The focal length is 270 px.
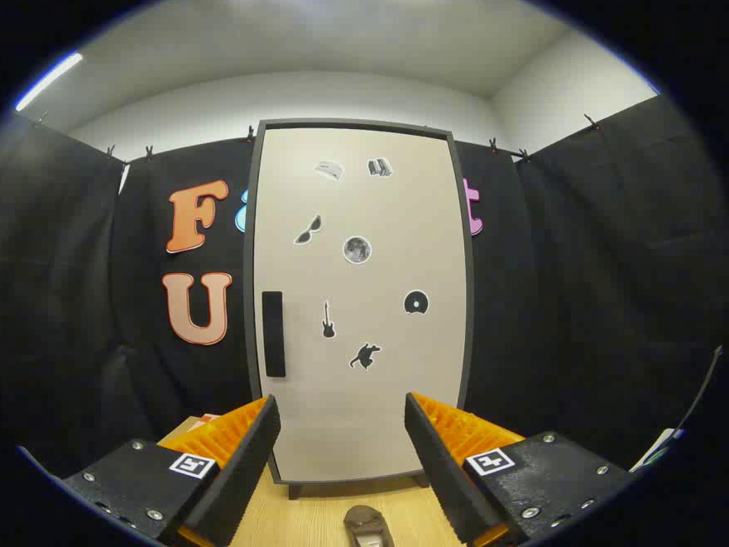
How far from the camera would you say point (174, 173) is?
833 millimetres

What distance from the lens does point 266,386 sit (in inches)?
14.46

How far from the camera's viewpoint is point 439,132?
44.3cm

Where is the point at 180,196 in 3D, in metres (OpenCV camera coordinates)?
(-0.696, -0.355, 0.833)

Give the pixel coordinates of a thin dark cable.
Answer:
(700, 393)

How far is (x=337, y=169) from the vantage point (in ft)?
1.336

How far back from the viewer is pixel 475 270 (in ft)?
3.263

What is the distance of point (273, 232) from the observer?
1.267 feet

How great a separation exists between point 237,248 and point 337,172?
0.596 metres

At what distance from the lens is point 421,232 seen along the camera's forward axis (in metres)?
0.419

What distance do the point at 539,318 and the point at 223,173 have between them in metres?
1.437

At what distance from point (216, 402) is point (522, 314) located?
1296 millimetres

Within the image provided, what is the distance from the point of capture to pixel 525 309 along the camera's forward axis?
99.8 centimetres

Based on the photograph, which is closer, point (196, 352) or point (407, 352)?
point (407, 352)

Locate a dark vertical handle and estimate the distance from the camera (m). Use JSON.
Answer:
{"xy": [273, 333], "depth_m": 0.362}

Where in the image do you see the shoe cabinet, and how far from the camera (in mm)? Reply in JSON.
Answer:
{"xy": [357, 309], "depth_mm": 395}

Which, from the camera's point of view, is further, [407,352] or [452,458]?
[407,352]

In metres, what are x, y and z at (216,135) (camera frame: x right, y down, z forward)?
(-0.650, -0.739, 0.947)

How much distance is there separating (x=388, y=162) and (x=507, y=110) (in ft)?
5.001

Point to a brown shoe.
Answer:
[369, 535]

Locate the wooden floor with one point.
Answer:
[291,532]

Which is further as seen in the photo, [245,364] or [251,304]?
[245,364]
